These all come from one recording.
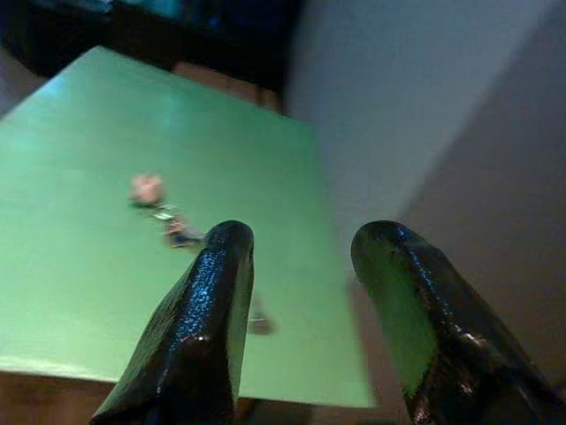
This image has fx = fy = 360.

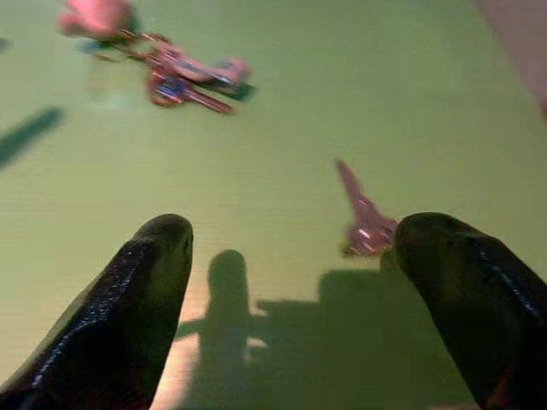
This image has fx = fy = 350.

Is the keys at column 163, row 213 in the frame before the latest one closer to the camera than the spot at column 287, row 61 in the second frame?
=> No.
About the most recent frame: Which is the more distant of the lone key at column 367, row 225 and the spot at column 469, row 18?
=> spot at column 469, row 18
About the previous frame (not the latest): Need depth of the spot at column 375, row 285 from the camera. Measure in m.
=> 0.089
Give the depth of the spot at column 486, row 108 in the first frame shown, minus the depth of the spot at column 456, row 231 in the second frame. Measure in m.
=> 0.223
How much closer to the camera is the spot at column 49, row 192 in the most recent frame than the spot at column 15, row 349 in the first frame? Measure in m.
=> 0.099
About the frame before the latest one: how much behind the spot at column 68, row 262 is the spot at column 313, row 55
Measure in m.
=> 0.548
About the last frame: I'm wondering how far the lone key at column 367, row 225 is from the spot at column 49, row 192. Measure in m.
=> 0.138
